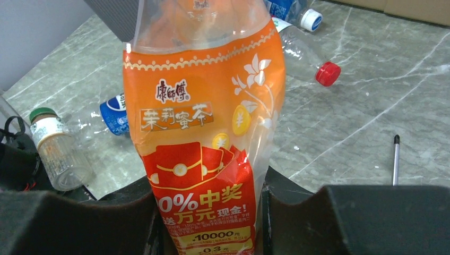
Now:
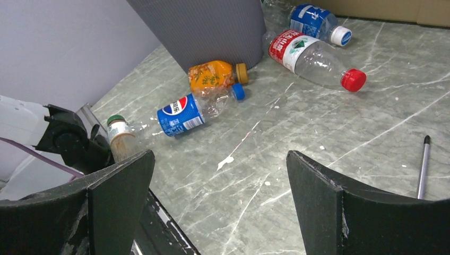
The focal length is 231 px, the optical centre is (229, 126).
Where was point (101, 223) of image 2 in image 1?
on the gripper
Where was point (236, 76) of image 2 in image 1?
hidden
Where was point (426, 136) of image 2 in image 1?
[396, 136]
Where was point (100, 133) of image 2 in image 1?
[21, 129]
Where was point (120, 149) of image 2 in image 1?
[52, 156]
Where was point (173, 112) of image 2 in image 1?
[121, 107]
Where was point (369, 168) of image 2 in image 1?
[344, 170]
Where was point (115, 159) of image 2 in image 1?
[47, 169]
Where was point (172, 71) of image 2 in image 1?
[114, 50]
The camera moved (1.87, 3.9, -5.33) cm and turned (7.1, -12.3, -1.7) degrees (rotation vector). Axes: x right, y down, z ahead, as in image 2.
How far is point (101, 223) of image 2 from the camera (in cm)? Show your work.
In image 1: it moves with the camera, so can't triangulate
Estimated depth ≈ 8.9 cm
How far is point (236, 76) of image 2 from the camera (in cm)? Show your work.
In image 1: hidden, so can't triangulate
Estimated depth ≈ 45.6 cm
